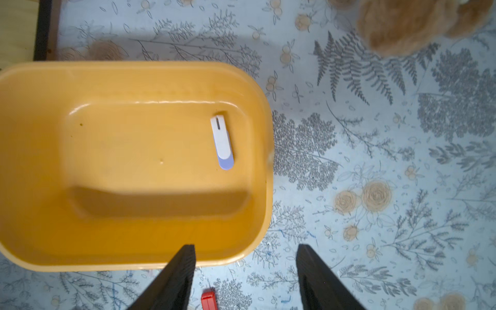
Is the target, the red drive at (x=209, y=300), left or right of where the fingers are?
left
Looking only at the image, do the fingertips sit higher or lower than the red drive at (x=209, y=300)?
Higher
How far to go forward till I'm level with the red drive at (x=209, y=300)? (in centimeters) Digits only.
5.6
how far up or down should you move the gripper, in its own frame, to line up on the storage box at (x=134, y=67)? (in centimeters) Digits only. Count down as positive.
-8.4
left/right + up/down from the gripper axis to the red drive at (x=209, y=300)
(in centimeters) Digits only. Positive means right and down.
(-4.6, 16.3)
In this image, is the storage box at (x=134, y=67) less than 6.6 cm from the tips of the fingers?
No
